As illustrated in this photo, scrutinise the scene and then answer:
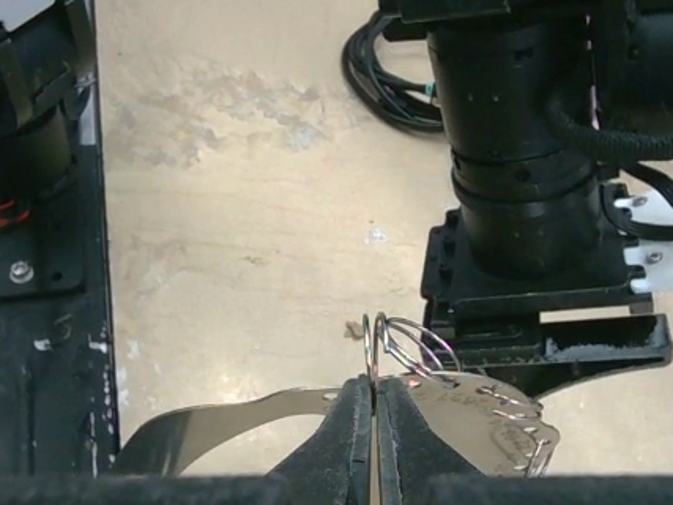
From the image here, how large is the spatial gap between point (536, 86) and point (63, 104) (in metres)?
0.319

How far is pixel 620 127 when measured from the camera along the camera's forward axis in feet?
0.693

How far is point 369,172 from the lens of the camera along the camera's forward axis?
528 millimetres

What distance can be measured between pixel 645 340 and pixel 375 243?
24.8cm

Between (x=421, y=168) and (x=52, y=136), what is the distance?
0.862 ft

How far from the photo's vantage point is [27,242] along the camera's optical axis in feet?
1.449

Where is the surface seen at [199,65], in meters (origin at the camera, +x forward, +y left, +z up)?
(0.582, 0.114, 0.157)

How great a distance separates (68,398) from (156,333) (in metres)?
0.061

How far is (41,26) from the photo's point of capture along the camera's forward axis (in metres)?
0.368

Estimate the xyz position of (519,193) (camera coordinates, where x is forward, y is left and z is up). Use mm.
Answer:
(247, -67, 22)

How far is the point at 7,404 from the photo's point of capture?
384mm

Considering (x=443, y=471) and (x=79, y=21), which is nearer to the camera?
(x=443, y=471)

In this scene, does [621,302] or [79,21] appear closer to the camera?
[621,302]

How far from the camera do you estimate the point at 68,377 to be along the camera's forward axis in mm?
399

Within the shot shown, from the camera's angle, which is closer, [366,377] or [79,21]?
[366,377]

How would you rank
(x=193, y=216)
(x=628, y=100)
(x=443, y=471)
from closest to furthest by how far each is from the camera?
(x=443, y=471)
(x=628, y=100)
(x=193, y=216)

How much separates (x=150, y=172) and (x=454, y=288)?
0.299 meters

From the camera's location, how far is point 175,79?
0.569 m

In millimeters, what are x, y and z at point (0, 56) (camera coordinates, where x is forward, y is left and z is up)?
(349, 166, 97)

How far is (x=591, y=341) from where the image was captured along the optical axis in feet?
0.869

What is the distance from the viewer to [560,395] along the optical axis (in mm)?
427

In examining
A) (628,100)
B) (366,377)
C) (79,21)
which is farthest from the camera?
(79,21)
